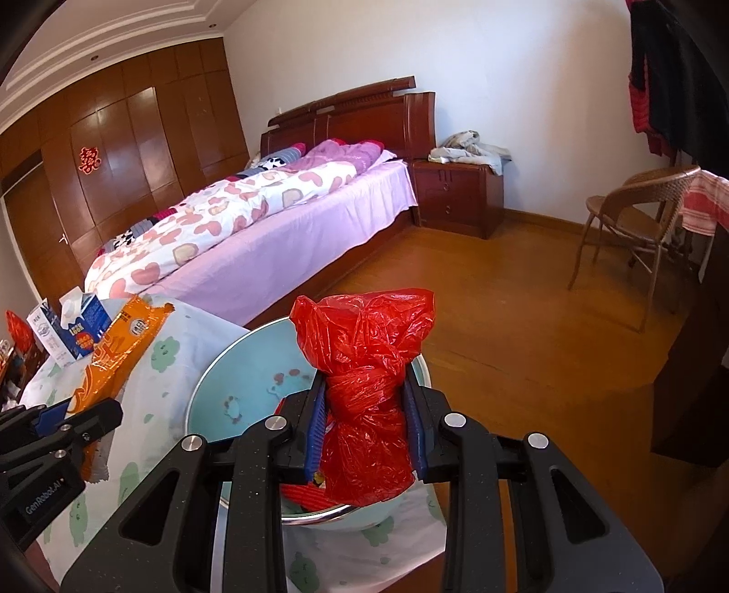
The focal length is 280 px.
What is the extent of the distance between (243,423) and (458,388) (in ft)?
2.433

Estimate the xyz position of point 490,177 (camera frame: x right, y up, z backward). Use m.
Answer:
(0.776, 0.729, -1.442)

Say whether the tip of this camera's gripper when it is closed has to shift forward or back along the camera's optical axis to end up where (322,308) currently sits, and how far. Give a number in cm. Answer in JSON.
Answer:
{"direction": "back", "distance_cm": 1.8}

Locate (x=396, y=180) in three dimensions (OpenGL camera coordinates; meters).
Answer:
(0.222, 0.738, -1.640)

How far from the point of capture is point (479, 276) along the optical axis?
1.334 m

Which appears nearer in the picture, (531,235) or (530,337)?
(530,337)

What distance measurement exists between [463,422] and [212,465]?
2.87 inches

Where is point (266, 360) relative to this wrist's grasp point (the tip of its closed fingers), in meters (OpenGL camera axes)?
(-0.112, -0.035, -0.184)

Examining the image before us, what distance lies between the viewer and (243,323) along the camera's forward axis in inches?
44.18

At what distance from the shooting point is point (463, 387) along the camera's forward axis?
2.800 ft

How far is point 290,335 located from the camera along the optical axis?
0.314 metres

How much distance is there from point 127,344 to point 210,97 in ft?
13.296

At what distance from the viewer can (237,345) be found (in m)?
0.283

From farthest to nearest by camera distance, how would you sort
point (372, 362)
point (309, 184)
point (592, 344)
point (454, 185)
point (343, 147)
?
point (343, 147) > point (454, 185) > point (309, 184) > point (592, 344) > point (372, 362)

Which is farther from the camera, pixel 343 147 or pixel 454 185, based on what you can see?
pixel 343 147

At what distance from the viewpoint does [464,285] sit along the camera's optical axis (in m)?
1.294

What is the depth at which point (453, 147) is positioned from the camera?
1.553m

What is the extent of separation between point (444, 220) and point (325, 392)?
72.28 inches

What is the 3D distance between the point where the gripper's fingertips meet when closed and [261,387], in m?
0.234

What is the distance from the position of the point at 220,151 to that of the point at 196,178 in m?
0.497

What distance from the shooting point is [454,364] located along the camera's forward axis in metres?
0.939

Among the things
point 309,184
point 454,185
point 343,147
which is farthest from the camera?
point 343,147

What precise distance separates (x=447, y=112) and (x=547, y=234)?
3.600 ft

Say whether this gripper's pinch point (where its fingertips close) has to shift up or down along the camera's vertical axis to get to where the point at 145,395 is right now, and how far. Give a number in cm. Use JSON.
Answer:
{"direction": "down", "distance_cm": 6.3}

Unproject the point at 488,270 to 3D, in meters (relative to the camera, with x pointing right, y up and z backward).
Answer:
(0.664, 0.152, -1.363)

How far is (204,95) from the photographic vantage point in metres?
2.506

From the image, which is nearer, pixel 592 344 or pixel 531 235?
pixel 592 344
